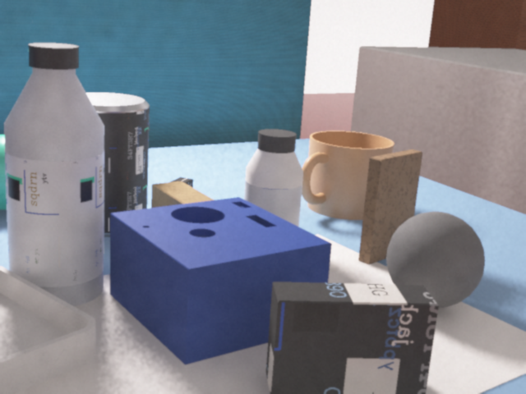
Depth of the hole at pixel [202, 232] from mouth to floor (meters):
0.005 m
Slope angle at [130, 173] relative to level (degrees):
90°
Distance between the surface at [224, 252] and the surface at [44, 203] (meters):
0.118 m
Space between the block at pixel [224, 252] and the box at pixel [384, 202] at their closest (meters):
0.101 m
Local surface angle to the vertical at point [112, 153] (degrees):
0°
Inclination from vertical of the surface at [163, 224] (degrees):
90°
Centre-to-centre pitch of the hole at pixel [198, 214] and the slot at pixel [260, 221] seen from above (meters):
0.042 m
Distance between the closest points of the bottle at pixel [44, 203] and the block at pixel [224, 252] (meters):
0.006 m
